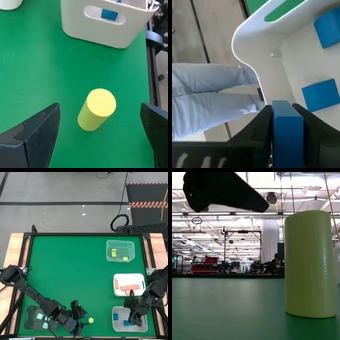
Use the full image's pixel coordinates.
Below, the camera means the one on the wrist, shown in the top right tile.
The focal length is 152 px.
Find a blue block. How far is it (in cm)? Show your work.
Position in the image: (287, 116)
Edges: (273, 134), (303, 133)
Apparent size = √((303 − 273)² + (134 − 133)²) = 30 px
True size ≈ 1.4 cm
Depth = focal length × true size ÷ apparent size = 152 × 1.4 ÷ 30 = 7.1 cm
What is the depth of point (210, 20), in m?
1.698
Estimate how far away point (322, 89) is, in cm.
18.2
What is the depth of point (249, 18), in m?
0.136
